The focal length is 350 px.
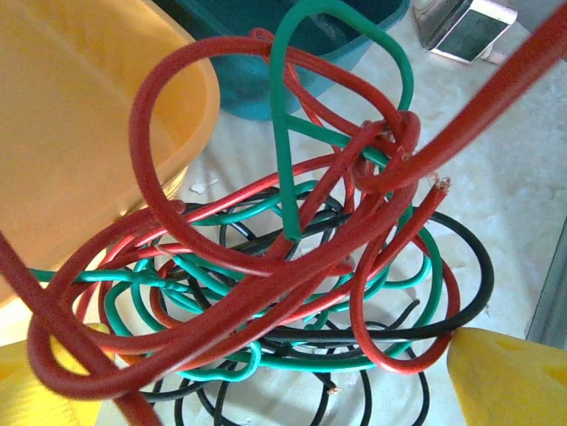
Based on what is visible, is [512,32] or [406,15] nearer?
[406,15]

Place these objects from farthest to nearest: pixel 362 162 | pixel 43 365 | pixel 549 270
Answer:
pixel 549 270 > pixel 362 162 > pixel 43 365

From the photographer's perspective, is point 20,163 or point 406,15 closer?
point 20,163

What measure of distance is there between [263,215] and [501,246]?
0.179 metres

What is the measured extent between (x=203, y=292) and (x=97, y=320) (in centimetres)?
6.7

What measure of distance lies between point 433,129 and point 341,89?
83 millimetres

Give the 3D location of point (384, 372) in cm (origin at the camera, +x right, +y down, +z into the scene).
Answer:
(5.4, 8.6, 18.8)

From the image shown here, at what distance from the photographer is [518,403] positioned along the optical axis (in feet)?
0.228

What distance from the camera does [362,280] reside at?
0.277ft

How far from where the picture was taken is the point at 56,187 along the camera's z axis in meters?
0.173

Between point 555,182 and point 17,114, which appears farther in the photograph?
point 555,182

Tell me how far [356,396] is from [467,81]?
11.73 inches

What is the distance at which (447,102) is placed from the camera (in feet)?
1.013

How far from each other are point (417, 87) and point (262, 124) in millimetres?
155

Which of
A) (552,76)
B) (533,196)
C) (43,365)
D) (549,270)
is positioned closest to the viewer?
(43,365)

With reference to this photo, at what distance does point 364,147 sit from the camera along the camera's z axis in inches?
3.44

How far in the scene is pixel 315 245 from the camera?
0.679 feet

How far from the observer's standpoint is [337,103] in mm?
264

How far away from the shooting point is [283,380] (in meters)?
0.172

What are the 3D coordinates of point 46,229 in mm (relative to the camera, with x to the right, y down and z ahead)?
(-113, 8, 164)

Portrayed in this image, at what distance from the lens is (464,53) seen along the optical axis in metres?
0.330

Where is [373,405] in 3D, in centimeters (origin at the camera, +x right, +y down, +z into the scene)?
(4.7, 9.9, 18.0)

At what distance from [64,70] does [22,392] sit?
0.195m
